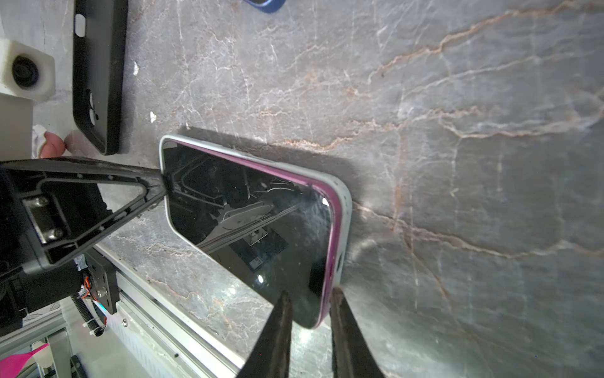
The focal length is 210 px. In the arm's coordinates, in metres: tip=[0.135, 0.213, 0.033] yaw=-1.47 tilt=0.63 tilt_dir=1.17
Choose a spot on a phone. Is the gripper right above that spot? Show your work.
Phone: at (261, 213)
Spot straight below the gripper: (315, 293)
Gap right in the image ≈ -0.033 m
Gap up in the image ≈ 0.031 m
Image right, in the arm's axes = (cos(yaw), sin(yaw)) = (cos(-1.47), sin(-1.47)) = (0.101, -0.995)
Image up, in the arm's axes = (-sin(yaw), cos(yaw)) = (0.995, 0.101)
Move = gap right × image right + gap up × image up = -0.033 × (0.101, -0.995) + 0.031 × (0.995, 0.101) = (0.028, 0.036) m
Goal = tip + move = (0.135, 0.213) + (0.028, 0.036) = (0.163, 0.249) m
Length of the move = √(0.028² + 0.036²) = 0.046 m
Lined up (within 0.02 m)? 0.046 ≥ 0.02, so no
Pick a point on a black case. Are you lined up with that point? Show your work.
Black case: at (99, 49)
Spot straight below the gripper: (315, 293)
Gap right in the image ≈ -0.241 m
Gap up in the image ≈ 0.147 m
Image right, in the arm's axes = (cos(yaw), sin(yaw)) = (cos(-1.47), sin(-1.47)) = (0.101, -0.995)
Image up, in the arm's axes = (-sin(yaw), cos(yaw)) = (0.995, 0.101)
Move = gap right × image right + gap up × image up = -0.241 × (0.101, -0.995) + 0.147 × (0.995, 0.101) = (0.122, 0.255) m
Goal = tip + move = (0.135, 0.213) + (0.122, 0.255) = (0.257, 0.468) m
Length of the move = √(0.122² + 0.255²) = 0.283 m
Lined up (within 0.02 m)? 0.283 ≥ 0.02, so no
